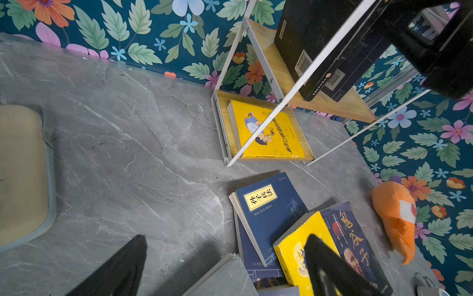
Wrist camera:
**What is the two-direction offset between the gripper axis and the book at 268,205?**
Move the gripper 0.092 metres to the right and 0.168 metres down.

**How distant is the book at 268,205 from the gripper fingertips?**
The book at 268,205 is 0.278 metres away.

